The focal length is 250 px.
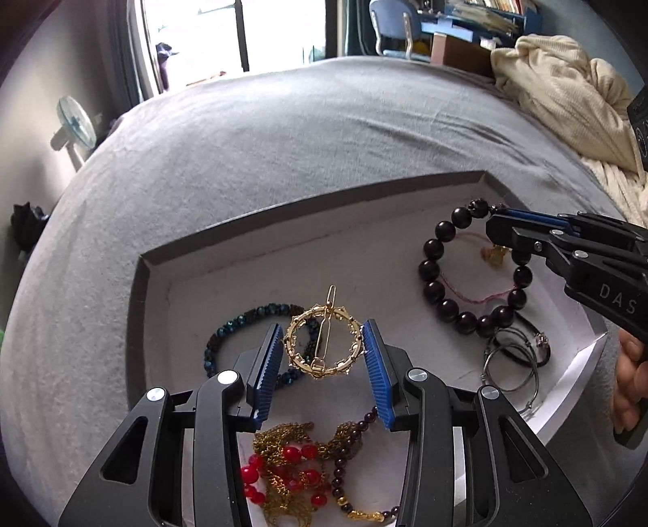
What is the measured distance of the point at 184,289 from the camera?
0.152 m

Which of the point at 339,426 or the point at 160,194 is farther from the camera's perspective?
the point at 160,194

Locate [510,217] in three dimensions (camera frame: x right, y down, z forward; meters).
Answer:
(0.110, -0.030, 0.115)

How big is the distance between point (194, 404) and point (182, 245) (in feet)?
0.341

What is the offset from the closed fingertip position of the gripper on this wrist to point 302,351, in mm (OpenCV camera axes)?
(-12, 11, 1)

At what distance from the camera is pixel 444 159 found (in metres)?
0.266

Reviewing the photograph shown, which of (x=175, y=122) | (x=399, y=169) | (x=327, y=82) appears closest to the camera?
(x=399, y=169)

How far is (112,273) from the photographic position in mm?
160

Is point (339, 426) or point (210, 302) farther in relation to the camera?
point (210, 302)

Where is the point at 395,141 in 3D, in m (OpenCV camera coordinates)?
(0.093, -0.166, 0.289)

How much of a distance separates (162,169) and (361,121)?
0.286m

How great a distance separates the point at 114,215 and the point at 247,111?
279mm

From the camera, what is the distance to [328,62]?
617 millimetres

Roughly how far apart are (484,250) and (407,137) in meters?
0.204

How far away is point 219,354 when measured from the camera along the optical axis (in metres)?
0.128

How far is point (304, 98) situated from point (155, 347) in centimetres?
45.9

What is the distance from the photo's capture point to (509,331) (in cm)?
13.5

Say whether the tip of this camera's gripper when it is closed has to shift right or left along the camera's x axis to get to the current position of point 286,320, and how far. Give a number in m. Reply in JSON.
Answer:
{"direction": "left", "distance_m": 0.022}

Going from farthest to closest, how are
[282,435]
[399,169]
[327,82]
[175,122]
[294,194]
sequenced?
[327,82] > [175,122] > [399,169] > [294,194] > [282,435]

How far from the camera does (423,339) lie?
0.137 meters

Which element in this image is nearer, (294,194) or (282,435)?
(282,435)

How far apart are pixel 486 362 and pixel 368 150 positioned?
250 mm

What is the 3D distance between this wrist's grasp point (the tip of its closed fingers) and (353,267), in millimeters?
53

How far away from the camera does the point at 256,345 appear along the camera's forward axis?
13.3 cm

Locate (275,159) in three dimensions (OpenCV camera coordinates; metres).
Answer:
(-0.053, -0.118, 0.251)

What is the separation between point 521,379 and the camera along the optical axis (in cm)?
11.4

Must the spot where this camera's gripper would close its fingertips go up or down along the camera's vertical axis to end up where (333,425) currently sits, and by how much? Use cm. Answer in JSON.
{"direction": "down", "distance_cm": 4.4}
